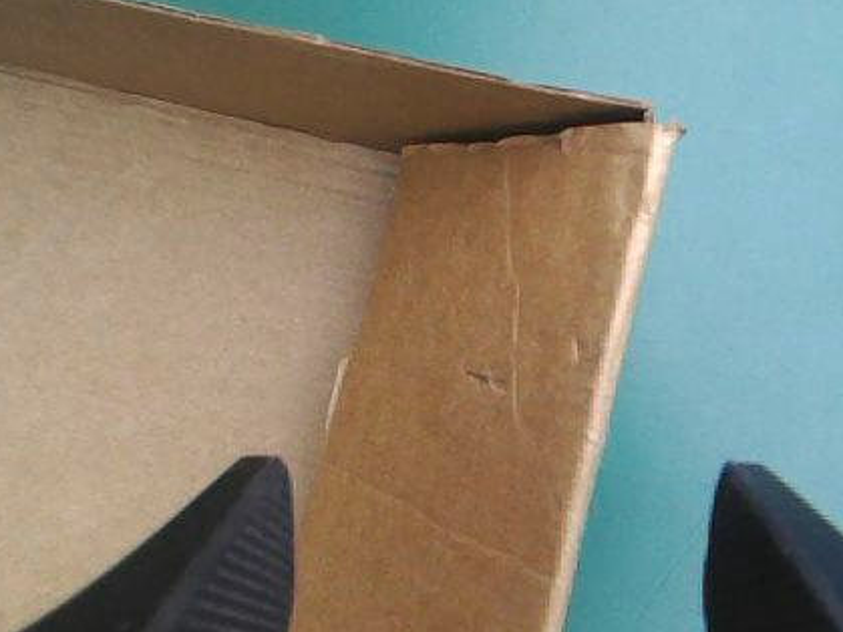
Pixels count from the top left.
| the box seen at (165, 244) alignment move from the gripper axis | 9.8 cm to the left and 2.5 cm down. |
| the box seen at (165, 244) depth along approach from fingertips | 17.7 cm. |
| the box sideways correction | 9.8 cm to the left. |
